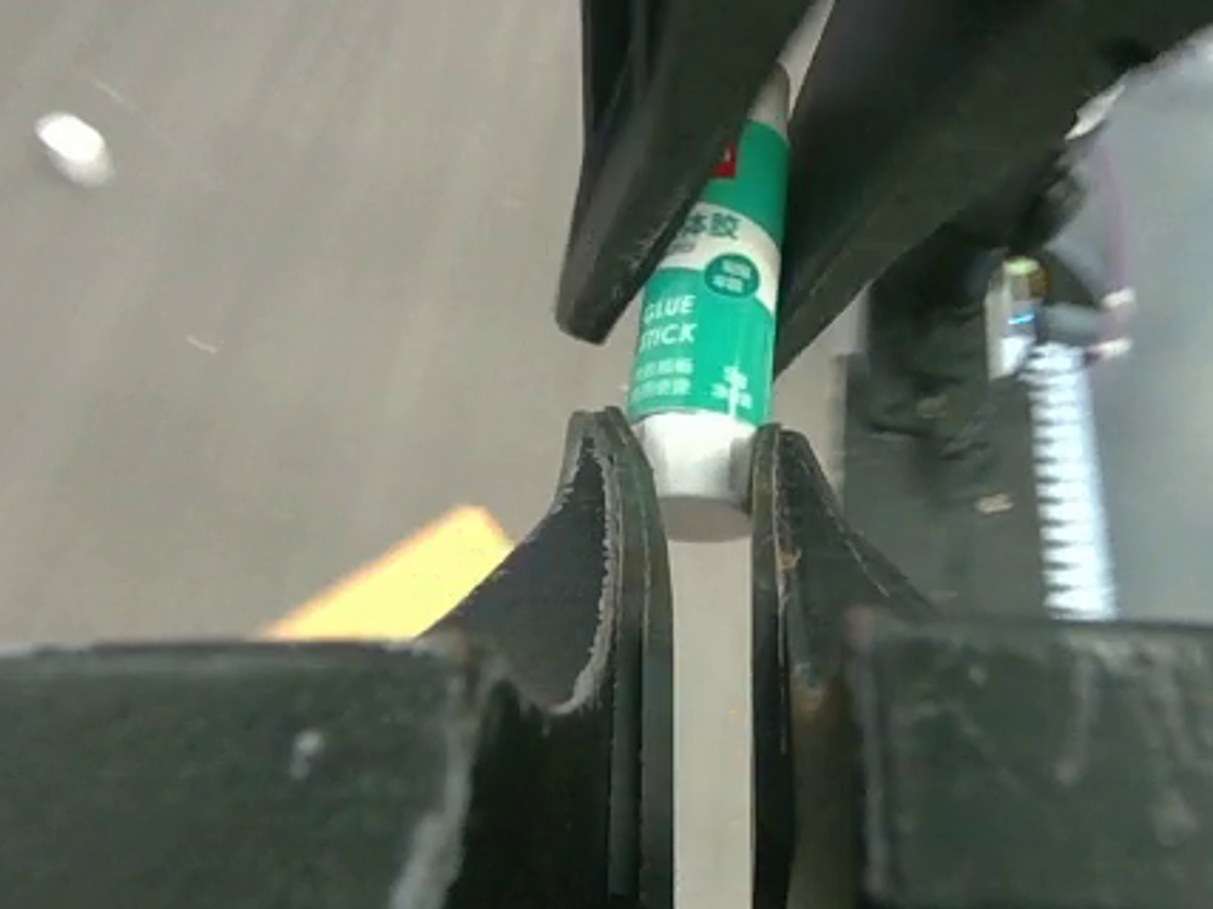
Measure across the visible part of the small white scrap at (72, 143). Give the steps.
Actual size ≈ 3.7 cm
Endpoints: (58, 113), (93, 185)
Apparent size = sqrt((93 - 58)^2 + (185 - 113)^2) = 80 px
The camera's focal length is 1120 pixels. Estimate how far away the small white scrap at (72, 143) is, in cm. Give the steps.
Depth = focal length * actual size / apparent size = 1120 * 3.7 / 80 = 51.8 cm
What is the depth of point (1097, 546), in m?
0.517
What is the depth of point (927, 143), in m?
0.139
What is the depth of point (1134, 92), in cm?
72.0
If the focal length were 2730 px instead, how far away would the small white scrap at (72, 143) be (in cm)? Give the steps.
Depth = focal length * actual size / apparent size = 2730 * 3.7 / 80 = 126.3 cm
